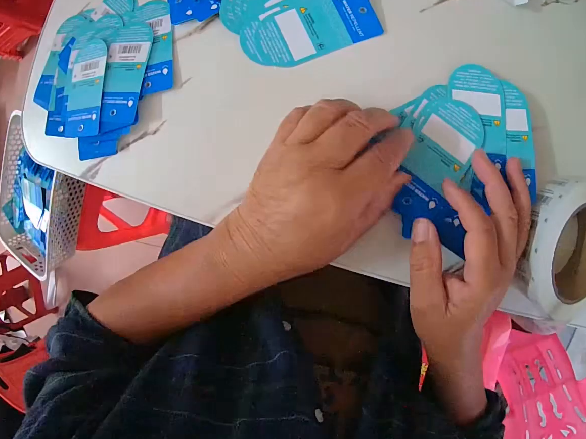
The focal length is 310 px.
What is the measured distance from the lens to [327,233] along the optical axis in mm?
179

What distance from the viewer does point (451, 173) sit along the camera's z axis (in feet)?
0.67

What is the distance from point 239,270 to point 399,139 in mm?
133

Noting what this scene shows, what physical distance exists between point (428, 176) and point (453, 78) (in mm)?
80

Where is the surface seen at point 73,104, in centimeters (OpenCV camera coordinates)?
(-20.2, -10.5, 22.0)

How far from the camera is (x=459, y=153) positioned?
0.658 ft

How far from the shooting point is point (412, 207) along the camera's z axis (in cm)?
21.4

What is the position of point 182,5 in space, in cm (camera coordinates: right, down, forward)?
(-9.0, -17.8, 20.2)

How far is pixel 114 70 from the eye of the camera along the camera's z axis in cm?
21.4

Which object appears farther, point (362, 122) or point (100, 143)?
point (100, 143)

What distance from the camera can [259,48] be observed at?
0.21 m

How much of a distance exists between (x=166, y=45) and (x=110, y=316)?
23.3 cm

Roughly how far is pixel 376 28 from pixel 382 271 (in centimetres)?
18.6

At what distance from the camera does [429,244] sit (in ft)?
0.61

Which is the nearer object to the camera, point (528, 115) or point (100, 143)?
point (528, 115)

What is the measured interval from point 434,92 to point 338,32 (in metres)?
0.08

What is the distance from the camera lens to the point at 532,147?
7.14 inches

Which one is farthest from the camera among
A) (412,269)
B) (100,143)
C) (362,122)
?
(100,143)

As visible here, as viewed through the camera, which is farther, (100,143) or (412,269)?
(100,143)

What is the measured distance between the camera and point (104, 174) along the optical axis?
245 millimetres

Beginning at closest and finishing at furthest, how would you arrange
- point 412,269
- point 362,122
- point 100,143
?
1. point 362,122
2. point 412,269
3. point 100,143

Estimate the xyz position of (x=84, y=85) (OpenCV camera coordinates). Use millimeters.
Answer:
(-188, -121, 215)

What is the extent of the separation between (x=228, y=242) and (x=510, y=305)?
25.7 cm
